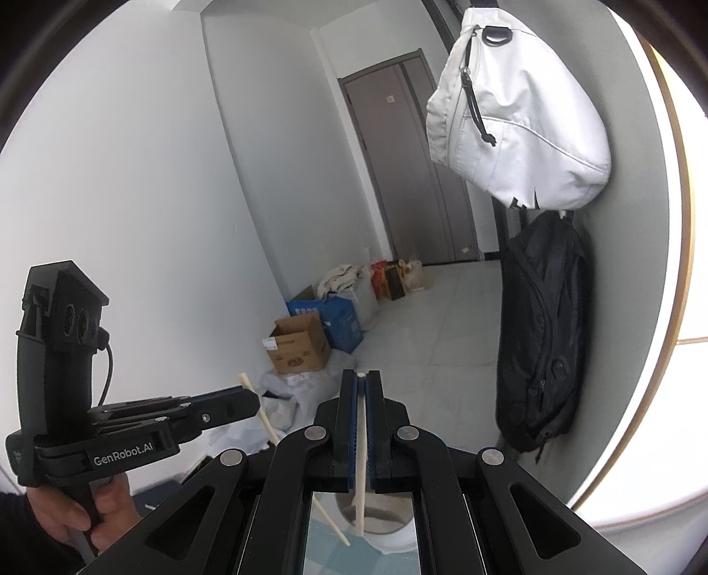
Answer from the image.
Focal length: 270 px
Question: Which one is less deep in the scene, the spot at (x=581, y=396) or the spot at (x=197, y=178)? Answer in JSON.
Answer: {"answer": "spot at (x=581, y=396)"}

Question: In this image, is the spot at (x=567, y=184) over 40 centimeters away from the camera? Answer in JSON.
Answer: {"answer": false}

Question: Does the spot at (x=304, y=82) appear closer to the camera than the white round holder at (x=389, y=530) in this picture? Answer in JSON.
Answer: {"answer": false}

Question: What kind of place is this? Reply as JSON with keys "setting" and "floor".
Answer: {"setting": "indoor hallway or entry area", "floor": "light-coloured, shiny"}

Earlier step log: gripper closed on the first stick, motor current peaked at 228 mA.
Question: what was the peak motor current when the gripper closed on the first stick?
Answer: 228 mA

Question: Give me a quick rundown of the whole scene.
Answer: A gripper holds a thin pale stick upright over a round white container, with a second hand-held gripper on the left next to another stick. A white bag and a black bag hang on the right. Further back there are boxes and bags along the wall and a closed brownish-grey door.

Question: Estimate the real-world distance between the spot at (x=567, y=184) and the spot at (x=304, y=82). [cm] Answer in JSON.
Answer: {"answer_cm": 232.2}

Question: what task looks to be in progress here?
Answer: Thin sticks are being handled with two grippers, apparently to put them into or take them out of a round white container.

